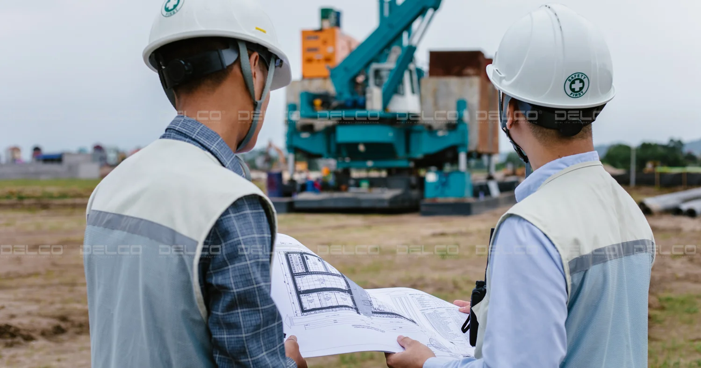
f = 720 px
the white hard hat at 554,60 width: 0.26 metres
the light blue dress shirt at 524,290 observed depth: 1.61 metres
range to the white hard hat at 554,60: 1.83 metres
